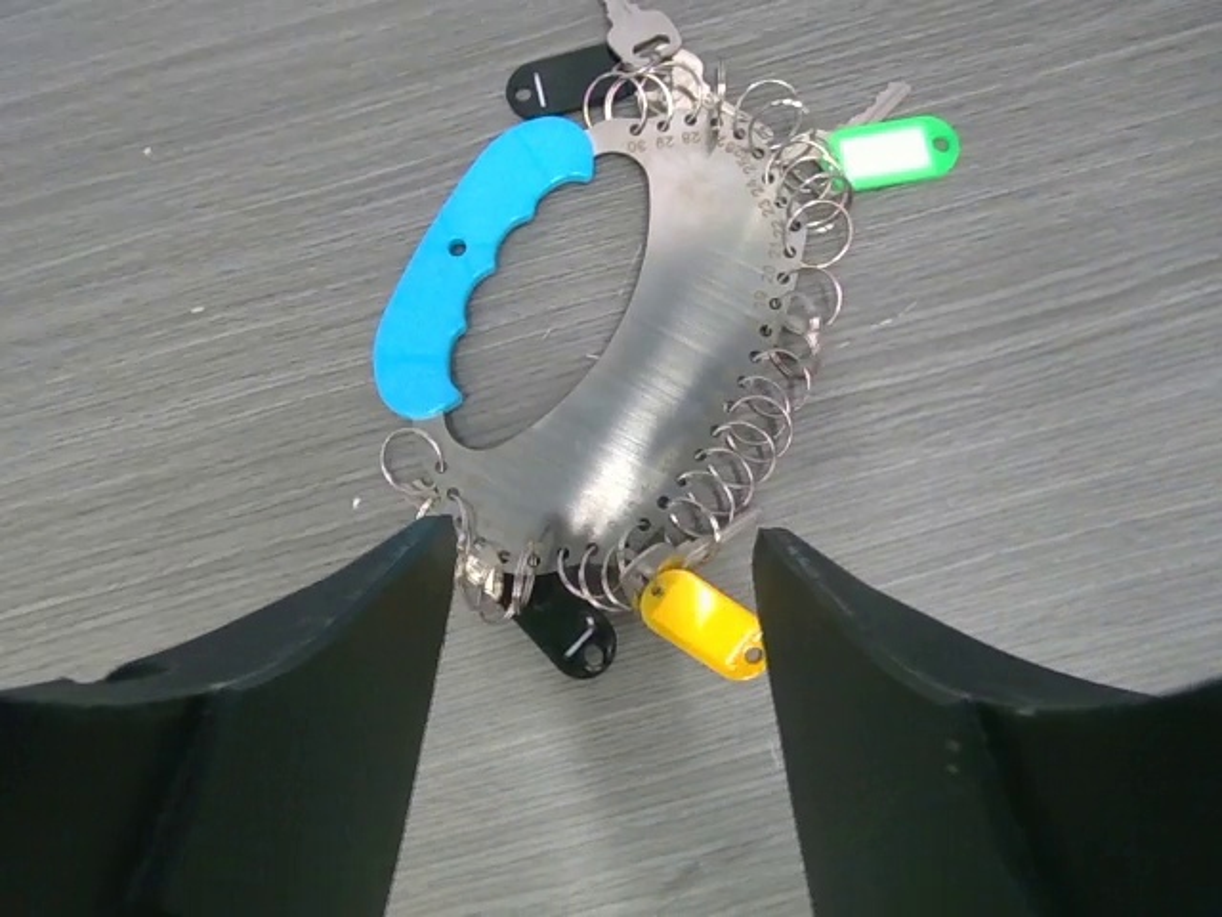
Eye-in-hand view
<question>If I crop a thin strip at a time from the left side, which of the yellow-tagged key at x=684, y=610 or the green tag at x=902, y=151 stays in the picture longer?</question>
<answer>the green tag</answer>
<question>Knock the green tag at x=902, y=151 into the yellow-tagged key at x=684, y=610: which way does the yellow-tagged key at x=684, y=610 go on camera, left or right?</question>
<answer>left</answer>
